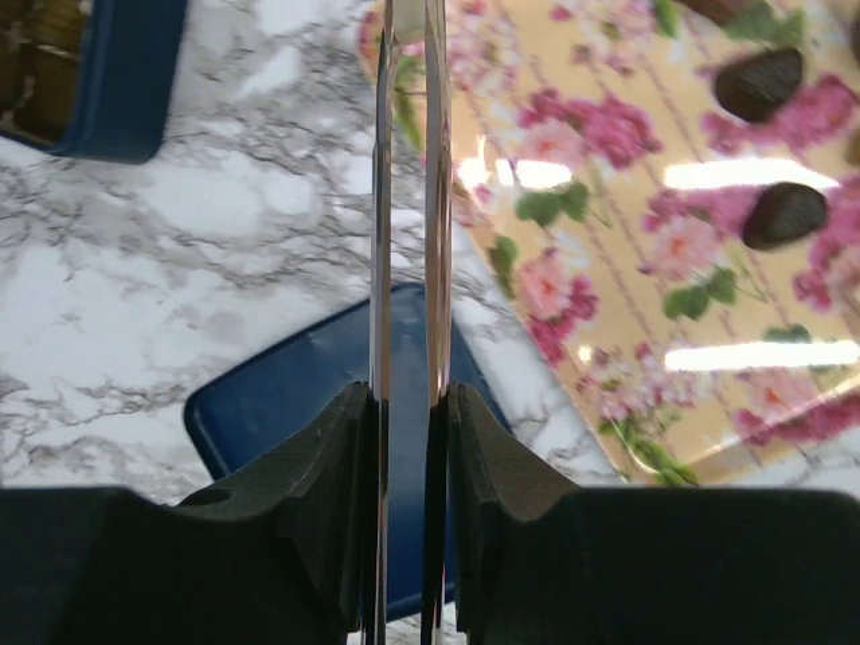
If one arm comes in from the left edge of the photo and another from the right, which arm is nearer to the floral tray located at (x=703, y=352), right or left?
(A) left
(B) right
=> B
If the left and right halves of the photo were swapped, would the part of the floral tray located at (x=703, y=352) end up in the right half?
(A) no
(B) yes
=> A
